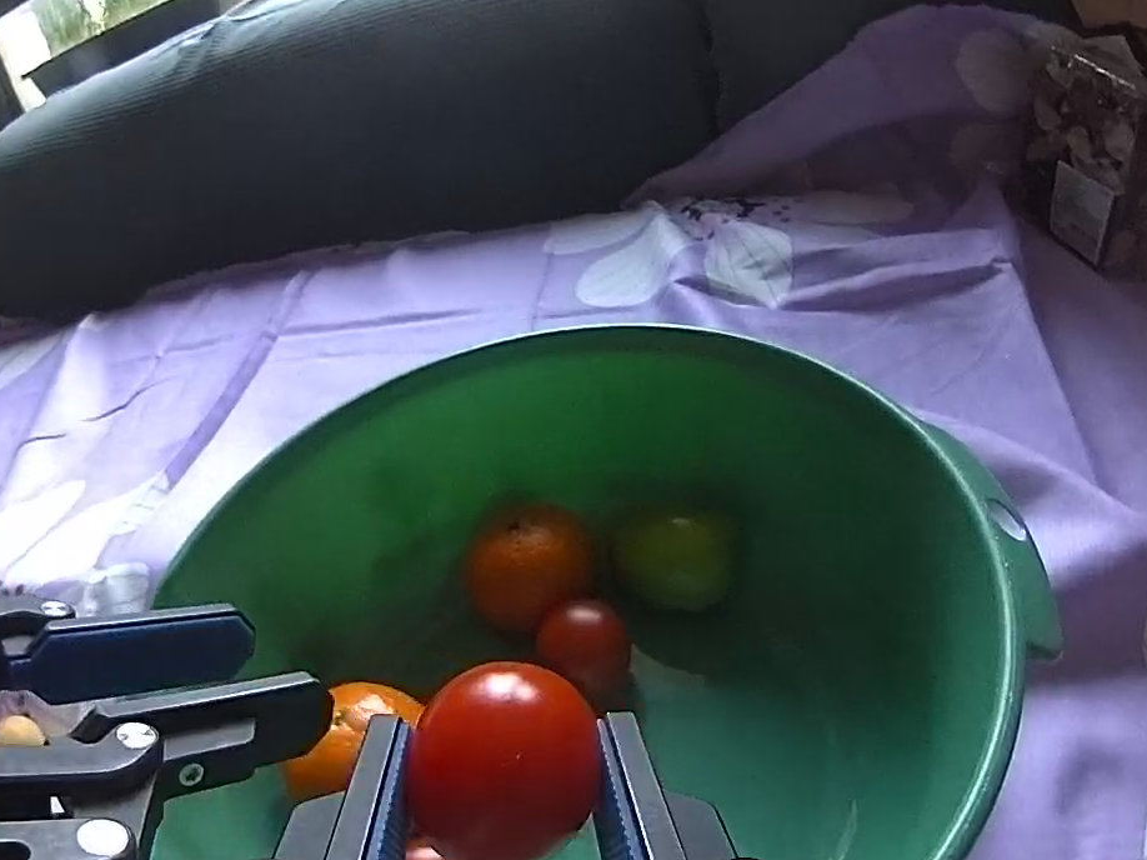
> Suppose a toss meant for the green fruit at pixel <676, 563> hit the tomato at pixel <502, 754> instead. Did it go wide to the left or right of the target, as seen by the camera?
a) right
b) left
b) left
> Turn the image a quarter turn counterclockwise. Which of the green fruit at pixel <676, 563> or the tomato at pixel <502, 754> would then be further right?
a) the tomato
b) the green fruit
a) the tomato
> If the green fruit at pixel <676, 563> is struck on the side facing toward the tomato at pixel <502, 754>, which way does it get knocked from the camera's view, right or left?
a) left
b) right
b) right
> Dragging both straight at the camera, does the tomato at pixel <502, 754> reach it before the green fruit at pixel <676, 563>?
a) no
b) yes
b) yes
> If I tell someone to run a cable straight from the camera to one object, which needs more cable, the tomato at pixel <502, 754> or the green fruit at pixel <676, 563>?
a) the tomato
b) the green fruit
b) the green fruit
